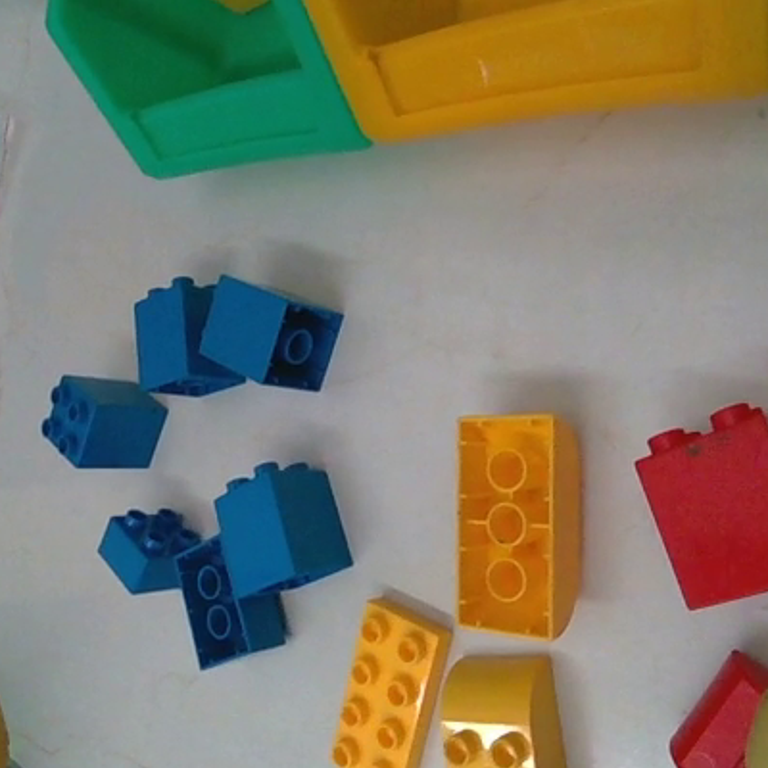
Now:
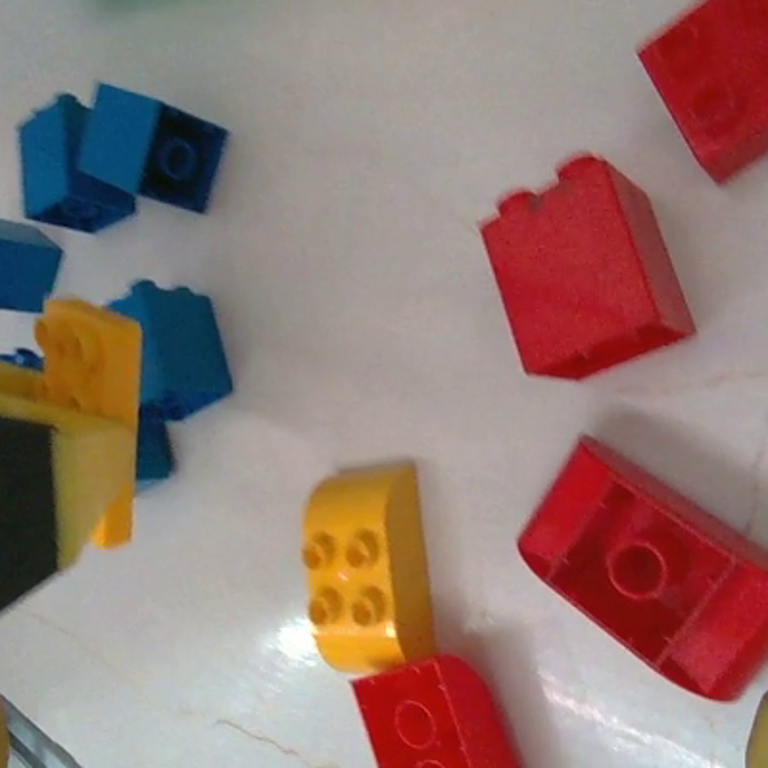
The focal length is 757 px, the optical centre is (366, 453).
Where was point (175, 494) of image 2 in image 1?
[292, 661]
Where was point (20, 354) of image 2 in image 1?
[131, 516]
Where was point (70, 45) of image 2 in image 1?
[174, 217]
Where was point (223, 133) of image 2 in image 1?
[338, 317]
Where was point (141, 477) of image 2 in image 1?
[255, 642]
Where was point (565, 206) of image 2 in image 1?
[724, 453]
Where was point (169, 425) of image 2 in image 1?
[285, 593]
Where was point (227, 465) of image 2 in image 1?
[345, 636]
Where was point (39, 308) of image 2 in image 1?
[145, 465]
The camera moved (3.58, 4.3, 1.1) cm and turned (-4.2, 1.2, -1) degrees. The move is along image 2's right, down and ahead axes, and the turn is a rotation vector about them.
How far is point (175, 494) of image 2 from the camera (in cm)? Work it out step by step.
In image 1: (292, 661)
Lens distortion: small
Corrected for the turn = (292, 661) rotated by (4.2, -1.2, 1) degrees = (274, 601)
Parallax in y = 601 - 494 = 107 px
Pixels from centre = 601 - 453 = 148 px
Depth = (focal length × move down - pixels from centre × move ahead) / parallax = (757 × 4.3 - 148 × 1.1) / 107 = (3255.1 - 162.8) / 107 = 3092.3 / 107 = 28.9 cm
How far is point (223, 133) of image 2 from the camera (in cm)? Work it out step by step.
In image 1: (338, 317)
Lens distortion: small
Corrected for the turn = (338, 317) rotated by (4.2, -1.2, 1) degrees = (324, 258)
Parallax in y = 258 - 133 = 125 px
Pixels from centre = 258 - 453 = -195 px
Depth = (focal length × move down - pixels from centre × move ahead) / parallax = (757 × 4.3 - (-195) × 1.1) / 125 = (3255.1 - (-214.5)) / 125 = 3469.6 / 125 = 27.8 cm
